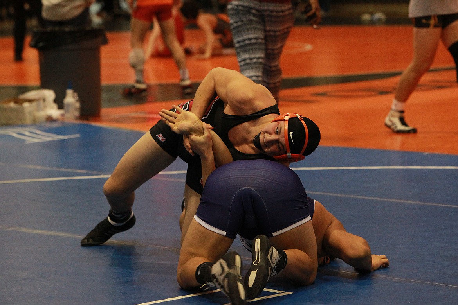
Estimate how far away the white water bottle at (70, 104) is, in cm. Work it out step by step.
Edges: (69, 88), (69, 119)
Physical size ≈ 32.0 cm
Size in the image = 119 - 88 = 31 px
Focal length ≈ 1420 px
Distance = focal length × physical size / size in the image = 1420 × 32.0 / 31 = 1465.8 cm
